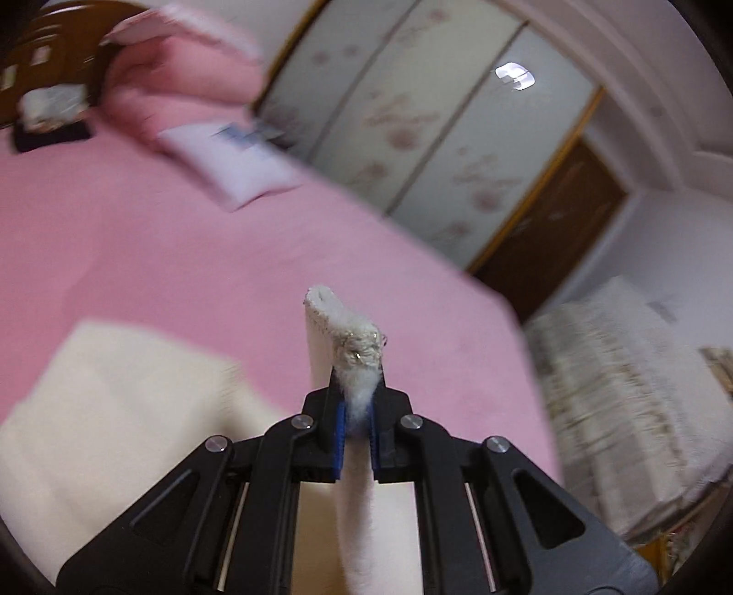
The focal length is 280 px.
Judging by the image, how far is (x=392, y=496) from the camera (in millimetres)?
333

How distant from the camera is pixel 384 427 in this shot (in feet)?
0.275

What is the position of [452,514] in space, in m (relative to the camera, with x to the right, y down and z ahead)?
(0.020, 0.049, 0.047)

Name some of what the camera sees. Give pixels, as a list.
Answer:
- white pillow (228,165)
- sleeve cuff (353,339)

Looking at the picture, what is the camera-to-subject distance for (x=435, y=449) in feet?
0.229

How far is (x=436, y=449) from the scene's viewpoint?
0.070m

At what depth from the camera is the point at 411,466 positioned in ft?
0.231

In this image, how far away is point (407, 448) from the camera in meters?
0.077

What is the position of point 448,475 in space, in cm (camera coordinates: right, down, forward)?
(2.1, 4.5, 5.9)

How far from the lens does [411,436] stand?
77 mm

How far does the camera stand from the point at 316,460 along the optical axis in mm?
71
